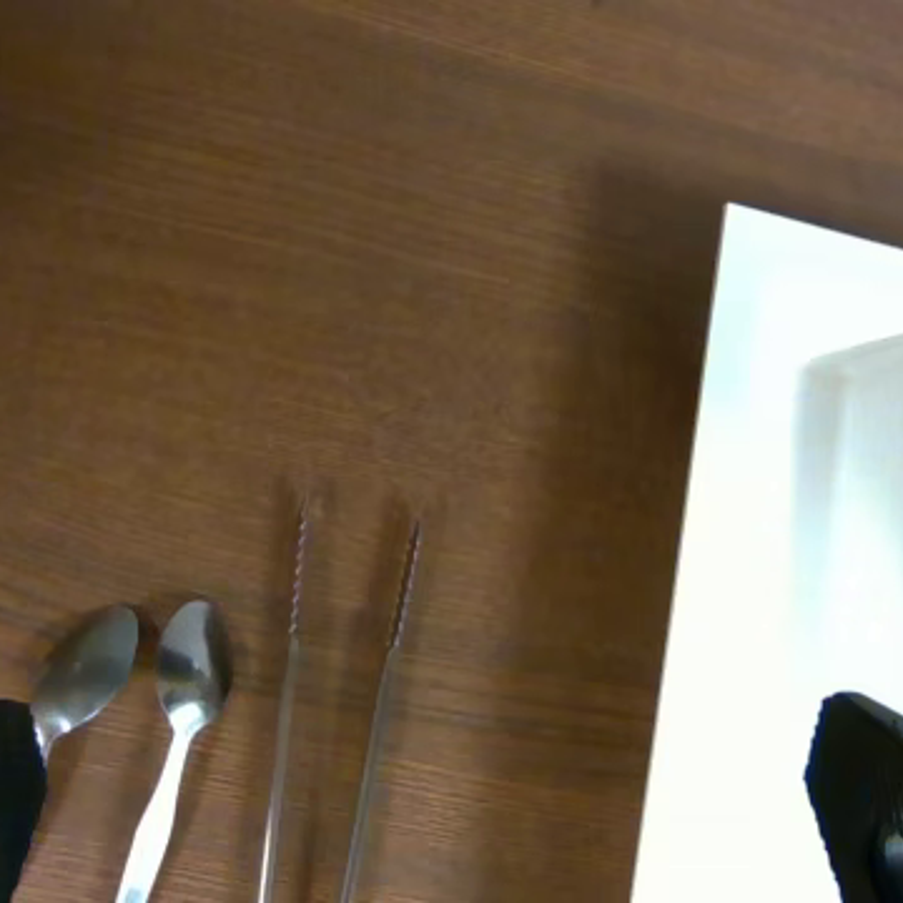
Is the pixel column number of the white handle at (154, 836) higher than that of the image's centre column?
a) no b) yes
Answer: a
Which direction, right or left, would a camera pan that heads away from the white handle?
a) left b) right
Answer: b
